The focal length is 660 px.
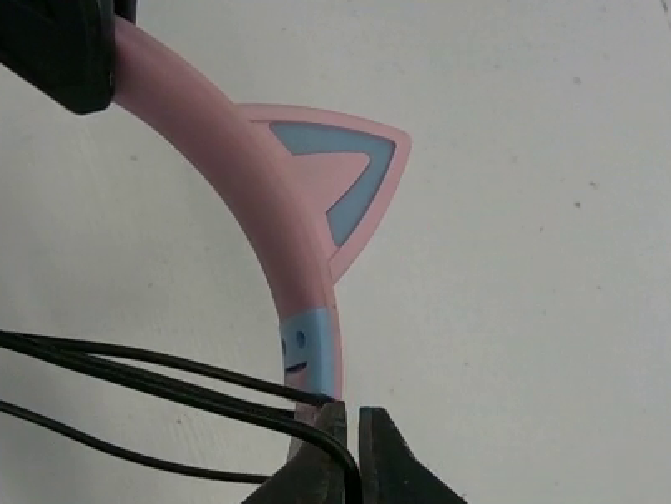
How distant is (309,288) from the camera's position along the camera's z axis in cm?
16.9

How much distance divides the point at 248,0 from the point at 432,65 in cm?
14.3

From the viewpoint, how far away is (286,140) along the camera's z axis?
0.180 m

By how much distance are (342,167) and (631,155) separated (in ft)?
1.541

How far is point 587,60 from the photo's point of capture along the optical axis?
570mm

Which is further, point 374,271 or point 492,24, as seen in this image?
point 492,24

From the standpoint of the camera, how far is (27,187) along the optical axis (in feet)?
1.216

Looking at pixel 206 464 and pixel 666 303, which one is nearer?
pixel 206 464

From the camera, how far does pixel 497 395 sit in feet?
1.548

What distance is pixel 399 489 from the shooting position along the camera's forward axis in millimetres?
90

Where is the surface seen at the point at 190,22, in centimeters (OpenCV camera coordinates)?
(-9.1, -14.4, 42.8)

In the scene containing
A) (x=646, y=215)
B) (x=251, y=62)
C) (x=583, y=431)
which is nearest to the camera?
(x=251, y=62)

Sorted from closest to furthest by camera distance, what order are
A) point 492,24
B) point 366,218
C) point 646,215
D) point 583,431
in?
point 366,218
point 583,431
point 492,24
point 646,215

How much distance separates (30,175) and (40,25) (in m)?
0.246

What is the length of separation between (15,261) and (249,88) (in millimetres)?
179

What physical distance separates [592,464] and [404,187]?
26.4cm

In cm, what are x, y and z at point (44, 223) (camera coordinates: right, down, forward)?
(-16.2, -1.5, 37.0)

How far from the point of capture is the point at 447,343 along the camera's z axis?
463mm

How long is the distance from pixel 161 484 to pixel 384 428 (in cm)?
28.4

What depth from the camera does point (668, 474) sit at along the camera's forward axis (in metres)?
0.528

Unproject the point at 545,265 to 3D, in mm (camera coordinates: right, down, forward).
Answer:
(166, 11, 512)

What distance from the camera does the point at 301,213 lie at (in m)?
0.171

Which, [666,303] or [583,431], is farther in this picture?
[666,303]
